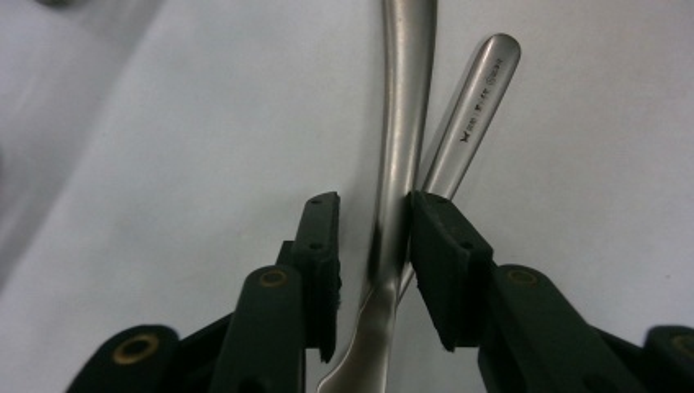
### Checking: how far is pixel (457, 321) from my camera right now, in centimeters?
7.2

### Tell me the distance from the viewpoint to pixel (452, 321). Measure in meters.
0.073

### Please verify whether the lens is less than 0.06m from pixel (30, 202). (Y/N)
N

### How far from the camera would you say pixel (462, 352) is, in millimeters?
119

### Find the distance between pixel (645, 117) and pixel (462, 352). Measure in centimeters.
10.0

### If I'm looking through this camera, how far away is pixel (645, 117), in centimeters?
11.8

